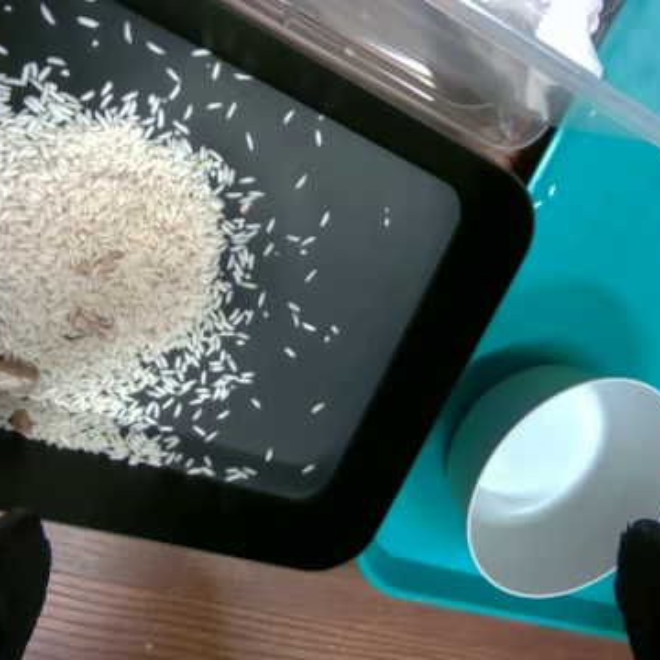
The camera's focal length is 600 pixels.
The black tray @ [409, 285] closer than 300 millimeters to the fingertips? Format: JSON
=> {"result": true}
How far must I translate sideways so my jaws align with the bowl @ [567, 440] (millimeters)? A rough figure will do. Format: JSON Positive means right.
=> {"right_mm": 128}
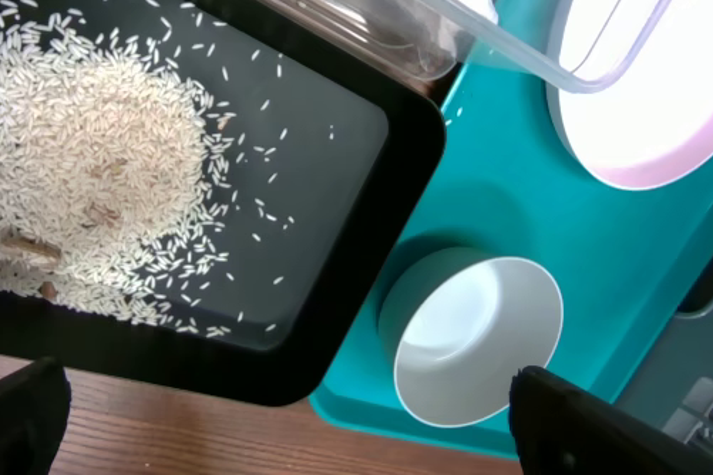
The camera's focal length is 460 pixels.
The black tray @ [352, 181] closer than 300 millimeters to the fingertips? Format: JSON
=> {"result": true}
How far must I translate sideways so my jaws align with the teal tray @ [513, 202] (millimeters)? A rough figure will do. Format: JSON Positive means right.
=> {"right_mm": 150}
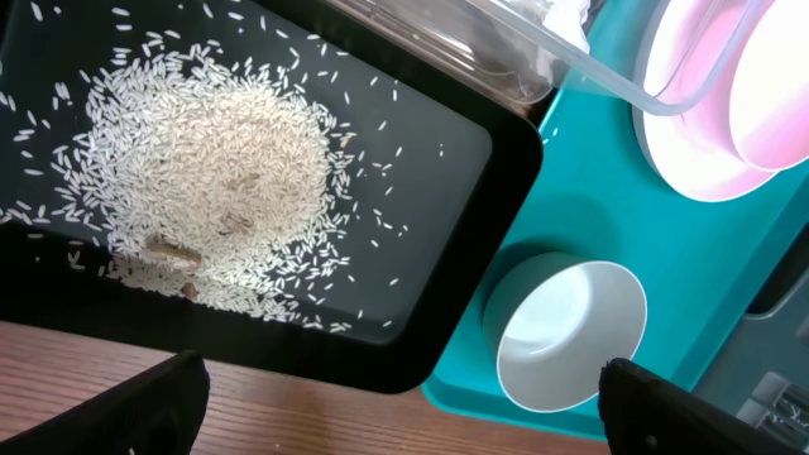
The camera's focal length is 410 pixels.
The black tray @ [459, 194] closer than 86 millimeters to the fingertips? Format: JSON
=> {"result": false}
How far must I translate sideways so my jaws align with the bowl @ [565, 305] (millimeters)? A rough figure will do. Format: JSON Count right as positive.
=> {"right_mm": 127}
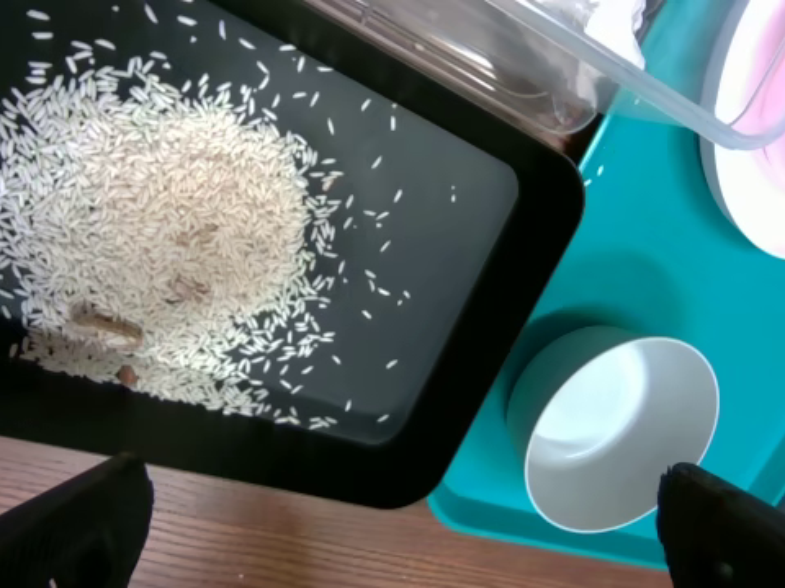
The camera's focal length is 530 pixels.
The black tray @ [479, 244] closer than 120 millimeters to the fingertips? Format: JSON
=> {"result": false}
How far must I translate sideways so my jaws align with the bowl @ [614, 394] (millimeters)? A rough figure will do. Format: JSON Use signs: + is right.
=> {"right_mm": 127}
